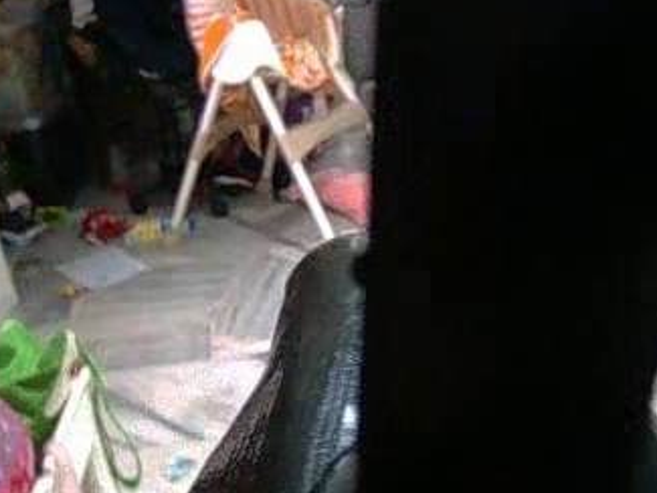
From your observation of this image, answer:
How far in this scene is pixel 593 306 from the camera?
5.9cm

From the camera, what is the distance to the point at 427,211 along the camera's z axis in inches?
2.37

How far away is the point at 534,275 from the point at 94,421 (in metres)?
1.058

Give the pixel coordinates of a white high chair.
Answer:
[255,89]

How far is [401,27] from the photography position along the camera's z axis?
0.057m

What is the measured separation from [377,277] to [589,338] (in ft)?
0.055

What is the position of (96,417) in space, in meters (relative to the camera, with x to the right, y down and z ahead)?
(-0.298, 0.220, 1.060)

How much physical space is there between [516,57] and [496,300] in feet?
0.057

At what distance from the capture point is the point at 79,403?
3.319 ft

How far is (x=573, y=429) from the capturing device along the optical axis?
62 mm

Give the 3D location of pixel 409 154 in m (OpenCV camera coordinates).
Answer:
(0.006, -0.007, 0.059)

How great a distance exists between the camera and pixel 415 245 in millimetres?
61

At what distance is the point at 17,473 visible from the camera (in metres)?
0.835

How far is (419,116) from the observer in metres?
0.058
